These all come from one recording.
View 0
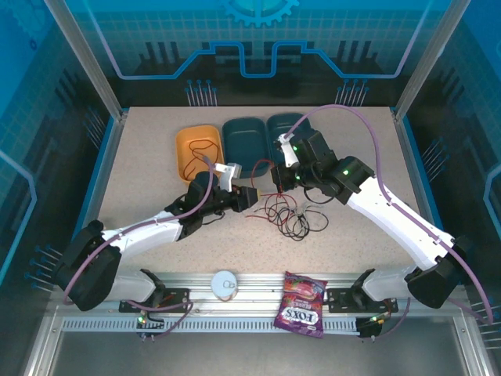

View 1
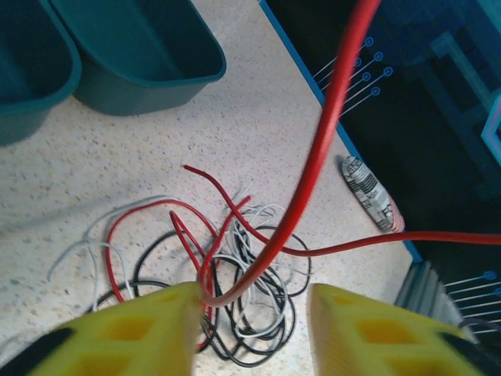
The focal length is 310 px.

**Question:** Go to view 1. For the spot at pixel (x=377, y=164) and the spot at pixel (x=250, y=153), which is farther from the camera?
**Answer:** spot at pixel (x=377, y=164)

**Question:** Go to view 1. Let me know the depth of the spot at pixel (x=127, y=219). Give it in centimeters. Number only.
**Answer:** 24.9

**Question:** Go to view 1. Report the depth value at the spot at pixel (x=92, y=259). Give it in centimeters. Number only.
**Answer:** 21.7

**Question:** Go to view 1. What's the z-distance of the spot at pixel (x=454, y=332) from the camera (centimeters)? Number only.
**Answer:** 6.3

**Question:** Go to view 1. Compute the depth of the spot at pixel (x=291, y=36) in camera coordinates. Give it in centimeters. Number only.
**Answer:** 71.3

